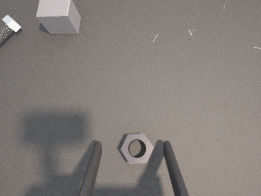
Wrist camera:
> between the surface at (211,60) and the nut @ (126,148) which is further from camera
The surface at (211,60)
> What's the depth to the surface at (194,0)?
222 mm
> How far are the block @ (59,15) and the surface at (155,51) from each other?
106 mm
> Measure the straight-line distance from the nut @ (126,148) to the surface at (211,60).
125 mm
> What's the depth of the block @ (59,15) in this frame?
195 mm
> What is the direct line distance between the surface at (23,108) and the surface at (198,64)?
192 mm
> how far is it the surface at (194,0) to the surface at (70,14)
139 mm
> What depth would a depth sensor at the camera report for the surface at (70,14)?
200 mm
